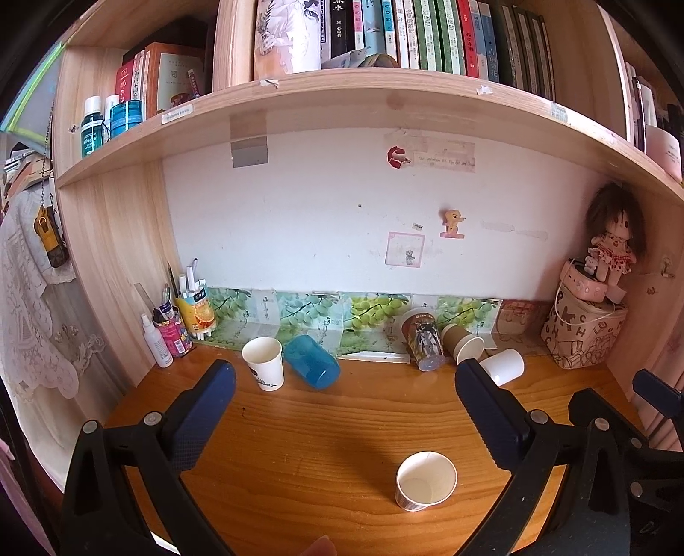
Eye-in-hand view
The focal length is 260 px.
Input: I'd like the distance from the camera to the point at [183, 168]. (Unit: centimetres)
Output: around 46.6 centimetres
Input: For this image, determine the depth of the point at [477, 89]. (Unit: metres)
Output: around 0.129 metres
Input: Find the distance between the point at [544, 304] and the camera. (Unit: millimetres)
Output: around 506 millimetres
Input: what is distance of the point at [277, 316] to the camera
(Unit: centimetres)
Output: around 61.3 centimetres
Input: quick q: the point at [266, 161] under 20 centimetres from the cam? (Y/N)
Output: N
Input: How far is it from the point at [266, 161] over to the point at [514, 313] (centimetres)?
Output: around 63.9 centimetres
